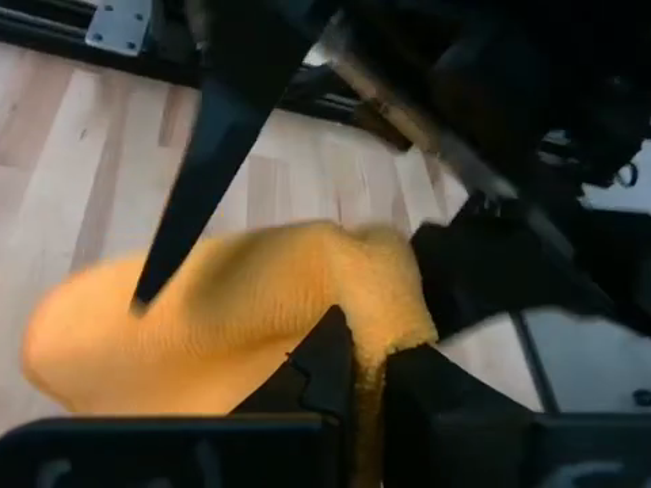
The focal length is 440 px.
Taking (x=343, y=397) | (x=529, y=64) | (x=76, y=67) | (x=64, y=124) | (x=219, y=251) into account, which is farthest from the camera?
(x=76, y=67)

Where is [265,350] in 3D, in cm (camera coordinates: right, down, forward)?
(-1.7, 2.9, 11.9)

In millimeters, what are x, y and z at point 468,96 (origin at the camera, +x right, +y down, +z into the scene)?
(33, -34, 101)

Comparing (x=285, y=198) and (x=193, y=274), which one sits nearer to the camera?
(x=193, y=274)

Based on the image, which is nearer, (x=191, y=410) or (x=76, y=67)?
(x=191, y=410)

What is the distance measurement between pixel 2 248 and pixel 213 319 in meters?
0.270

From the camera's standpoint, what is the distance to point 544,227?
0.404ft

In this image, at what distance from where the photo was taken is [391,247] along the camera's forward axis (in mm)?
106

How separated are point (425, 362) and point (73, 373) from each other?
0.409 ft

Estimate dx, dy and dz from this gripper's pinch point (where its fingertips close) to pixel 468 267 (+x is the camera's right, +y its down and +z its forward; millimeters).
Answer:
(30, -14, 5)

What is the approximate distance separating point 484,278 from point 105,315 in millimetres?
115

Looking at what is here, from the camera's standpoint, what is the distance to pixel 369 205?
47.0 centimetres

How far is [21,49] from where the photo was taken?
0.410 meters

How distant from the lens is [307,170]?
0.464 meters

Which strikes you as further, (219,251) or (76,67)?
(76,67)

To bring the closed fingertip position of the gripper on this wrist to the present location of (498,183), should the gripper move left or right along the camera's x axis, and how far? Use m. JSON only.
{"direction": "right", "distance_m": 0.040}

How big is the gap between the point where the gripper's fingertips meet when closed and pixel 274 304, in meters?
0.021

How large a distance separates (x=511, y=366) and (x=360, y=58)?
0.386m

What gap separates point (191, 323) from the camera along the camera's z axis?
124mm

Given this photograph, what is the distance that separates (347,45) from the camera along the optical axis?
11.0 centimetres

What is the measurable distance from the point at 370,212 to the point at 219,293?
1.165 feet

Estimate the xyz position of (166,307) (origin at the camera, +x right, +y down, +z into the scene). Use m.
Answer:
(-0.048, 0.019, 0.129)

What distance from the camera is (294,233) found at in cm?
11.6

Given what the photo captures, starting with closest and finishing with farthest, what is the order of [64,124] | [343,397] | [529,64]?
[343,397], [529,64], [64,124]

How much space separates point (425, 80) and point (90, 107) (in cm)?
39.3

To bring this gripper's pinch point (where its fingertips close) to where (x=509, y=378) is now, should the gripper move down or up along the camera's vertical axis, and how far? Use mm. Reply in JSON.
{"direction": "down", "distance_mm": 105}

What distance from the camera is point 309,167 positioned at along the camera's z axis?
46.9 cm
